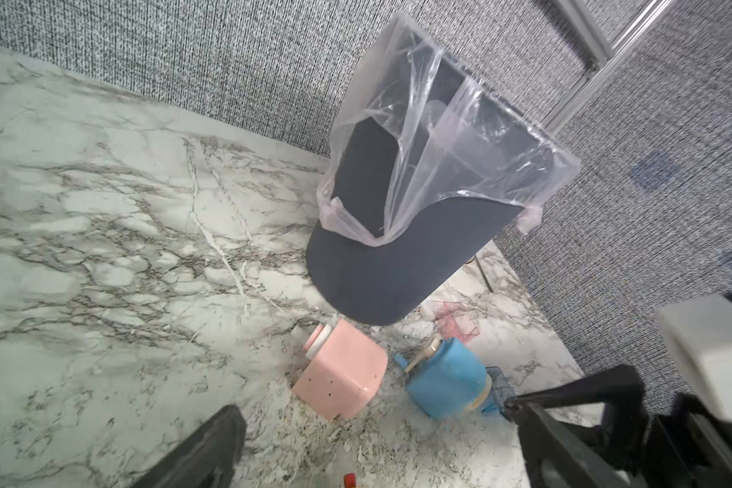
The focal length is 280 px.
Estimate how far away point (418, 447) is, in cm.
31.5
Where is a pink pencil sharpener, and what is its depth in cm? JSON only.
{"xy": [337, 385], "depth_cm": 24.5}
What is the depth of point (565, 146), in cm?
74.4
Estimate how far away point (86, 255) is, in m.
0.258
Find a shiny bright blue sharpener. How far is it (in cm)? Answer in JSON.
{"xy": [449, 381], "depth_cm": 31.4}
